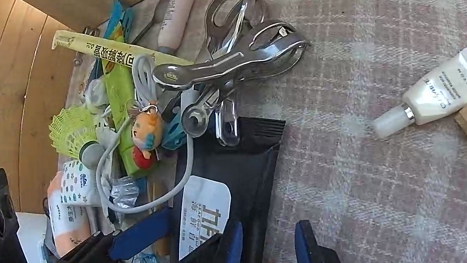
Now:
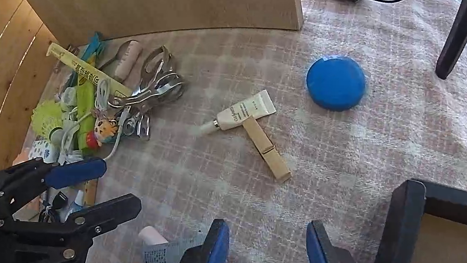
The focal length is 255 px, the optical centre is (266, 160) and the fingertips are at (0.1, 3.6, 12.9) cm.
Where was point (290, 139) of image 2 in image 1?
out of view
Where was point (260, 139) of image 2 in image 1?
out of view
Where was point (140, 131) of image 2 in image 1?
[222, 129]
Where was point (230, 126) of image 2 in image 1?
[433, 117]
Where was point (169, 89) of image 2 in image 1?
[286, 49]
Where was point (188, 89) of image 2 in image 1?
[313, 47]
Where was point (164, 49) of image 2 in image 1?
out of view
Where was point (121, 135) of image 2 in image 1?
[190, 139]
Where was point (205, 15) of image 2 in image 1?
out of view
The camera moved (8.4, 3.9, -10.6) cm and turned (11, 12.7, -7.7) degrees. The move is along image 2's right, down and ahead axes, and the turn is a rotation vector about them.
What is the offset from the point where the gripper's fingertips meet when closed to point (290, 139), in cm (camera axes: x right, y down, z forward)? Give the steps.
Match in image 1: out of view, so can't triangulate
Depth by eye ≈ 20.7 cm
Right of the camera = (x − centre x) × depth / focal length = (290 − 266) × 20.7 / 255 = 1.9 cm
Down from the camera = (y − centre y) × depth / focal length = (139 − 160) × 20.7 / 255 = -1.7 cm
From the fingertips = (right, down, depth) − fingertips = (1.9, -1.7, 20.7) − (0.1, 3.6, 12.9) = (1.8, -5.3, 7.8) cm
Between the fingers? no
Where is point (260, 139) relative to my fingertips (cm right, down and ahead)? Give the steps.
Match in image 1: out of view, so can't triangulate
Depth by eye ≈ 20.0 cm
Right of the camera = (x − centre x) × depth / focal length = (260 − 266) × 20.0 / 255 = -0.5 cm
Down from the camera = (y − centre y) × depth / focal length = (139 − 160) × 20.0 / 255 = -1.6 cm
From the fingertips = (right, down, depth) − fingertips = (-0.5, -1.6, 20.0) − (0.1, 3.6, 12.9) = (-0.6, -5.2, 7.1) cm
Between the fingers? no
